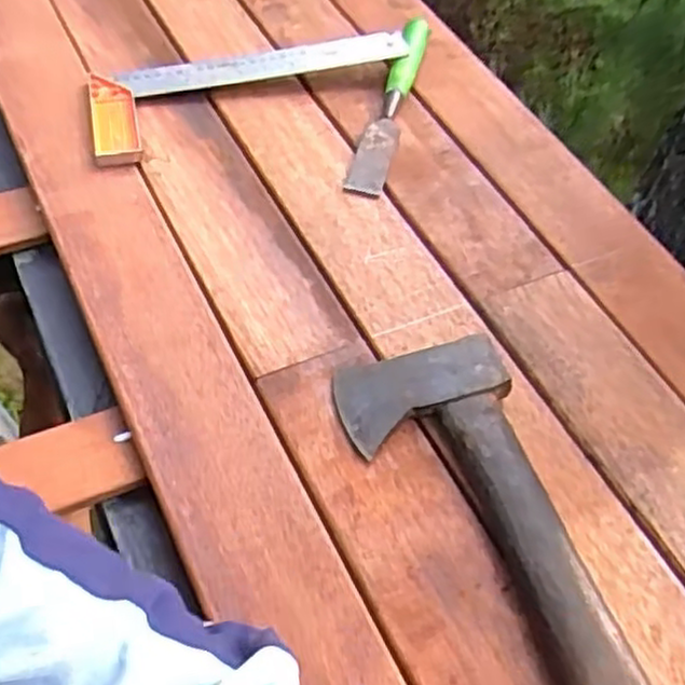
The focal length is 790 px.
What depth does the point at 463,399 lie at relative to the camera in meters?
0.538

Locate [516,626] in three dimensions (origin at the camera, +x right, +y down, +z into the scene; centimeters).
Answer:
(10.1, 16.7, 46.4)

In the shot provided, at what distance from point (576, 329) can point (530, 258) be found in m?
0.075

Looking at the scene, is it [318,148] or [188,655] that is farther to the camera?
[318,148]

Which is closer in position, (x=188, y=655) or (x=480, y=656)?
(x=188, y=655)

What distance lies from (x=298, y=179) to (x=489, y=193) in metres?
0.167

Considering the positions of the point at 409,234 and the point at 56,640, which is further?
the point at 409,234

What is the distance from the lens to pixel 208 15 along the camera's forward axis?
2.763 feet

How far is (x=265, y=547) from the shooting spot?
47.7 cm

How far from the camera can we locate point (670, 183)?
878 mm

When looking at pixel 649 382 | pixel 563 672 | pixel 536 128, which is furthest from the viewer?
pixel 536 128

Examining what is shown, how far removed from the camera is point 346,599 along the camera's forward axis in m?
0.462

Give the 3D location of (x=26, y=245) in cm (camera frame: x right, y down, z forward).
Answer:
(-26.8, -8.2, 65.0)

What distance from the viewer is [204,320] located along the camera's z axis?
1.914 ft

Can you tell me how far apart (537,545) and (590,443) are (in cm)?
10.6

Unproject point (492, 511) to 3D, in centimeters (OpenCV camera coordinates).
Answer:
(9.3, 10.6, 49.6)

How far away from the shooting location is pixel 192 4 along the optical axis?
2.790 feet

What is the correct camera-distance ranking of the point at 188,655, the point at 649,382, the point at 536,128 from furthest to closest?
the point at 536,128 → the point at 649,382 → the point at 188,655

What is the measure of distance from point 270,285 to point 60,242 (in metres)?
0.173

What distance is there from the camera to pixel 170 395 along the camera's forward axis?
53.9cm

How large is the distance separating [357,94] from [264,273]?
0.240 metres

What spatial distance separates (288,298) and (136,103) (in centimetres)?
27.5

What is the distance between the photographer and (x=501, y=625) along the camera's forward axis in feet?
1.527
